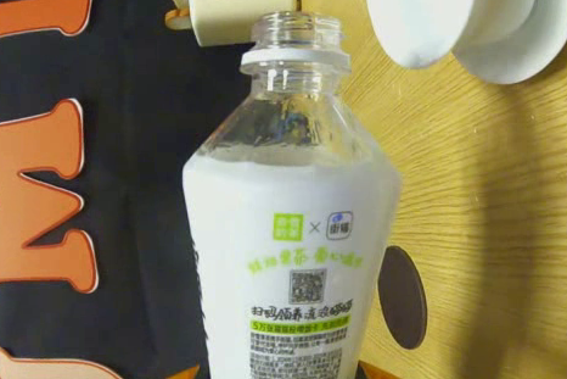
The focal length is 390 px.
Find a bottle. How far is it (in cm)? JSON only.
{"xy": [287, 274], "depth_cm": 8.5}
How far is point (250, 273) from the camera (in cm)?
8.7
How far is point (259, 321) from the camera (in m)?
0.09
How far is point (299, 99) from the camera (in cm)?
9.2
